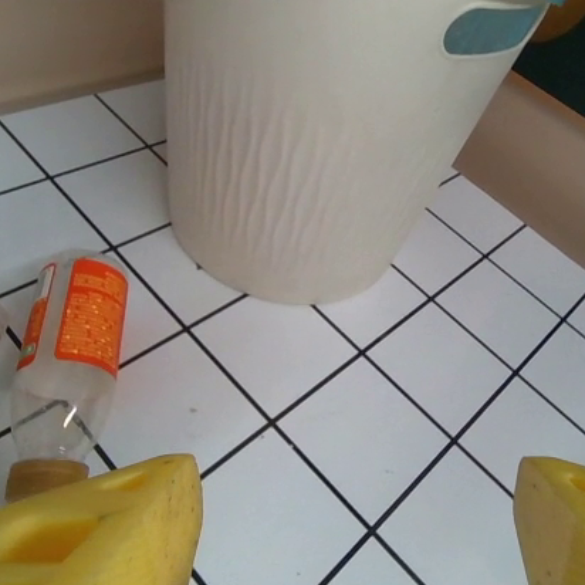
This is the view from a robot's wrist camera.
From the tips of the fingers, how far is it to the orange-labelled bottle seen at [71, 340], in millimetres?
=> 296
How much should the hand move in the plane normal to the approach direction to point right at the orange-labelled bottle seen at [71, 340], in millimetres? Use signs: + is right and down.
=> [-170, 110]
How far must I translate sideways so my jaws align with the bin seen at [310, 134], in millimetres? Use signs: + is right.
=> -27
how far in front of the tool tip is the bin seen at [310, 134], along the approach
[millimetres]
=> 277
